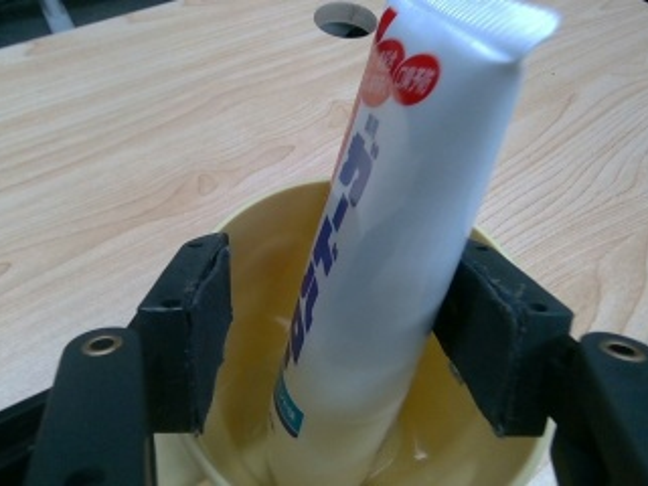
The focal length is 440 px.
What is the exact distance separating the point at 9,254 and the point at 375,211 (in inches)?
8.33

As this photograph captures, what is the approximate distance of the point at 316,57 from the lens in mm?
313

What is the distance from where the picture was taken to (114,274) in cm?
20.5

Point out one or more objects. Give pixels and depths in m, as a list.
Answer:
- round yellow plastic cup (266, 264): 0.127 m

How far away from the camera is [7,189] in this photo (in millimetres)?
223

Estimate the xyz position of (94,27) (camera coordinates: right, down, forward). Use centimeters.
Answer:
(-16.7, -15.7, 30.5)

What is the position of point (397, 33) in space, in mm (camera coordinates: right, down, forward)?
(10, -29, 62)

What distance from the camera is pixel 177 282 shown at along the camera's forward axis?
0.078 m

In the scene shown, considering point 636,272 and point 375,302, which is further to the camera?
point 636,272

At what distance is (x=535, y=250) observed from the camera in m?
0.243

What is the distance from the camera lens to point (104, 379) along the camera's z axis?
0.057 m

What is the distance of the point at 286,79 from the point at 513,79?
10.28 inches

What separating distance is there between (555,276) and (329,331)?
7.56 inches

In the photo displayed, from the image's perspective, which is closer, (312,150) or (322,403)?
(322,403)

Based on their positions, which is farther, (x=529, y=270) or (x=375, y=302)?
(x=529, y=270)

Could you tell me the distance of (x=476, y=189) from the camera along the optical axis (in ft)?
0.220

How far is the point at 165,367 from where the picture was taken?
0.072m

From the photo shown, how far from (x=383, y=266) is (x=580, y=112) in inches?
11.90
